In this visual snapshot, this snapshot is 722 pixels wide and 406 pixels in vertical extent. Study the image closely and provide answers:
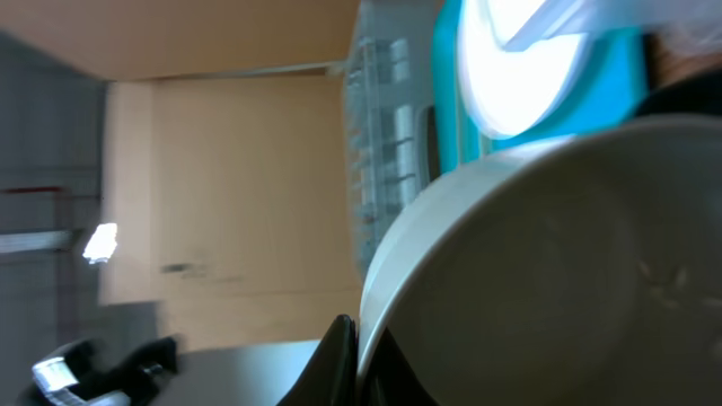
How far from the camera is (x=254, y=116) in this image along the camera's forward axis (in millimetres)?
1089

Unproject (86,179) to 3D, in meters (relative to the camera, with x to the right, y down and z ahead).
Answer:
(-1.849, -0.146, 2.469)

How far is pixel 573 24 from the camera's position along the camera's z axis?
234 mm

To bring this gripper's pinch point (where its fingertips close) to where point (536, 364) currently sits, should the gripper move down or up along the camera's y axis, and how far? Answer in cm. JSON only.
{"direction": "down", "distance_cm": 2.4}

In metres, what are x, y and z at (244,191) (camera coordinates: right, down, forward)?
(-0.334, -0.030, 1.076)

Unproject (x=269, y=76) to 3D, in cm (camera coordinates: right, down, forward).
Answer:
(-26.8, -37.8, 110.2)

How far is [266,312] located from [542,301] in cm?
103.5

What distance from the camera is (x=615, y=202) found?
0.114 m

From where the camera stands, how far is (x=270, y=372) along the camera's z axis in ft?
6.287

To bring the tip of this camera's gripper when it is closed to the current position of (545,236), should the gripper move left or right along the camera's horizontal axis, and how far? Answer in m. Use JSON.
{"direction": "right", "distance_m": 0.063}

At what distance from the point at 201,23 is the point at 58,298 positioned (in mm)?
2591

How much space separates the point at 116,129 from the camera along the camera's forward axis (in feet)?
3.439

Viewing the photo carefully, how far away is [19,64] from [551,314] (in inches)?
133.92

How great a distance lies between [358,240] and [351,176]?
0.612 feet

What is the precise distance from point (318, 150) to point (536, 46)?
0.862m

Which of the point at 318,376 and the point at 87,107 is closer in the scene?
the point at 318,376

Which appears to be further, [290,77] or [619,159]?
[290,77]

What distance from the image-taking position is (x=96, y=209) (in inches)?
97.32

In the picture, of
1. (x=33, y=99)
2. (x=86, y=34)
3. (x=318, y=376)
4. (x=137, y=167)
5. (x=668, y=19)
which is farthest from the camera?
(x=33, y=99)

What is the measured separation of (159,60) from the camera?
89.7cm

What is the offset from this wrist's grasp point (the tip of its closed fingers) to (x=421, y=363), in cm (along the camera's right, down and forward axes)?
(2.1, 1.9, 2.7)

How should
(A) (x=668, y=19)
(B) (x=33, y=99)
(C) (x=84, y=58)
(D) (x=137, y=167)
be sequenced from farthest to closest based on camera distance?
(B) (x=33, y=99), (D) (x=137, y=167), (C) (x=84, y=58), (A) (x=668, y=19)

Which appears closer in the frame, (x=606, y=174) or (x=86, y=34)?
(x=606, y=174)

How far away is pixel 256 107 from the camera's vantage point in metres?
1.092

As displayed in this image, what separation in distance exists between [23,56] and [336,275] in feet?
9.228

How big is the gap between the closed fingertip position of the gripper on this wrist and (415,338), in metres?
0.033

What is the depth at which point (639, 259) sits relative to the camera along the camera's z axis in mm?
119
